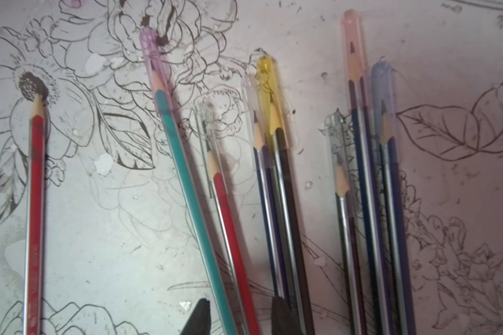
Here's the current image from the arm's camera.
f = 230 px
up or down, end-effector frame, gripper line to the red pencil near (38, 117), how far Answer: Around 60 mm up, I think.
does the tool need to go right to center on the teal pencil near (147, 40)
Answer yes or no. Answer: No
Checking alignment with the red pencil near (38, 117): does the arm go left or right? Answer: Easy: left.
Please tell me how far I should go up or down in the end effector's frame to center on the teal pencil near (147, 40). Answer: 98 mm up in the tool frame.
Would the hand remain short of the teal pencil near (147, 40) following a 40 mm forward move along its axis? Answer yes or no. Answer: Yes
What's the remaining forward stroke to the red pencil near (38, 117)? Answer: I'd say 73 mm.
